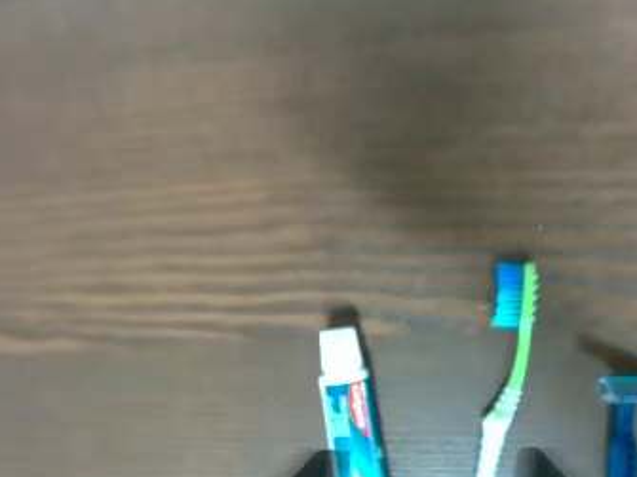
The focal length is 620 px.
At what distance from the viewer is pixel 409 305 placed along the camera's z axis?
11.29 inches

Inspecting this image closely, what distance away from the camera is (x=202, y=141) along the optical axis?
323mm

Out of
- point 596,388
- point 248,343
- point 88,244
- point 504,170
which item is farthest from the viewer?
point 88,244

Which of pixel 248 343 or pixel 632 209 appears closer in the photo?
pixel 632 209

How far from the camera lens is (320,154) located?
0.307 metres

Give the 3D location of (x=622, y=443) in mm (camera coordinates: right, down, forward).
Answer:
(134, 91, 253)

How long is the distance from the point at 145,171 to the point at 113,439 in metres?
0.133

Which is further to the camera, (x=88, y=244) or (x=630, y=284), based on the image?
(x=88, y=244)

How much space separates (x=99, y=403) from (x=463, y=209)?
7.91 inches

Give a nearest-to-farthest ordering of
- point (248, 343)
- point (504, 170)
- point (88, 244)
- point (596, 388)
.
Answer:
point (596, 388)
point (504, 170)
point (248, 343)
point (88, 244)

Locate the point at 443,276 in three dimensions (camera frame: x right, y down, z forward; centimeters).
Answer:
(5.9, 1.8, 28.5)

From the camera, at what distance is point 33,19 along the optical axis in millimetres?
355

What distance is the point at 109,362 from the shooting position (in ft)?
1.049

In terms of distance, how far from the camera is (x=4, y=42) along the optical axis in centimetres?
35.7

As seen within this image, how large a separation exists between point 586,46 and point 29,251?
29.5 cm

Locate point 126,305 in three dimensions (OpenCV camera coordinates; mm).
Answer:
(-93, 33, 321)

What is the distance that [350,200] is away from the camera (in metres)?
0.300

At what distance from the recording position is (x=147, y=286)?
0.320 m

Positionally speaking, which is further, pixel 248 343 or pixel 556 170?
pixel 248 343

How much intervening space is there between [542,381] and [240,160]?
0.590ft

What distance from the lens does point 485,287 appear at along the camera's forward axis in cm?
27.9

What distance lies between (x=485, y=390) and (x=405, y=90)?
148mm

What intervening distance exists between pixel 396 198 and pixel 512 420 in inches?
4.60
